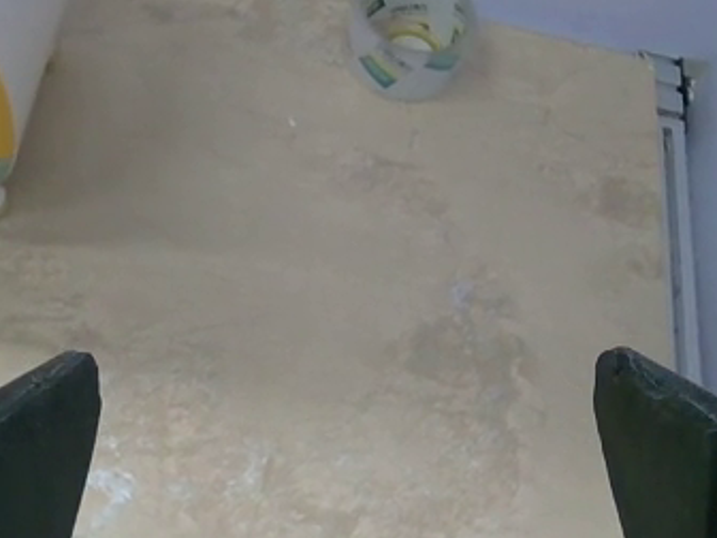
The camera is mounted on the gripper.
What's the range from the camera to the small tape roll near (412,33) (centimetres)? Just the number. 64.8
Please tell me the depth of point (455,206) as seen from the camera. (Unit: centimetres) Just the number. 60.3
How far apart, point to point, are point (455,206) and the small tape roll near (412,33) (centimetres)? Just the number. 14.7
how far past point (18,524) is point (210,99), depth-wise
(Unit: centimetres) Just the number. 49.3
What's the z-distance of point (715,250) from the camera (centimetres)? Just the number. 64.4
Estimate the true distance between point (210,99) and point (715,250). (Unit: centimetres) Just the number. 39.9
